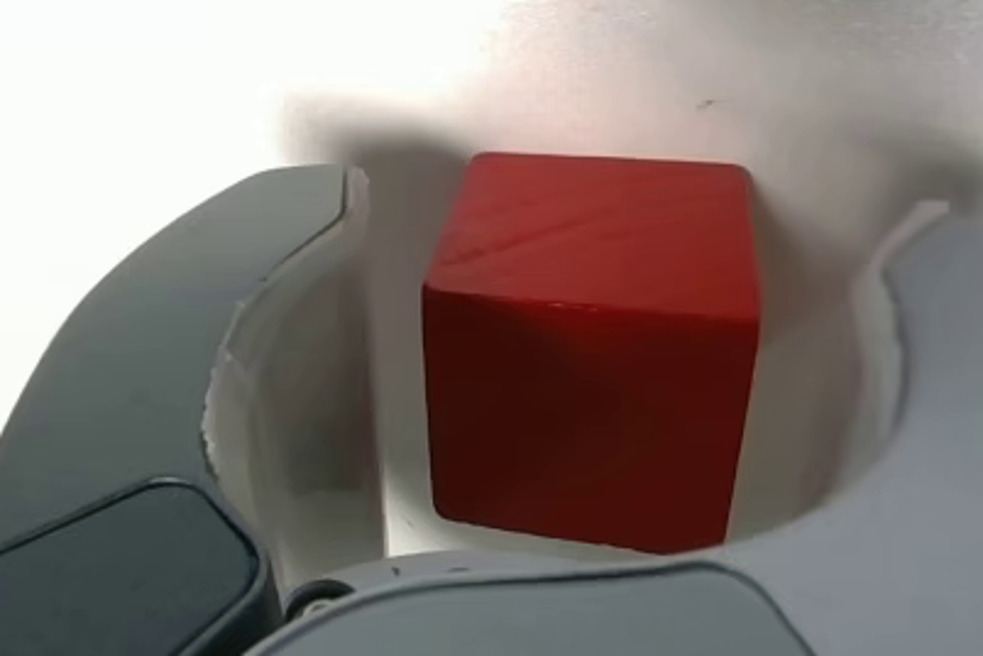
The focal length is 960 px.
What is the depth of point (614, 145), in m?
0.14
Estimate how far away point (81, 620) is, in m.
0.07
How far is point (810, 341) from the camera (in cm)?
15.2
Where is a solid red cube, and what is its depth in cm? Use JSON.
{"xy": [592, 282], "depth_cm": 11.8}
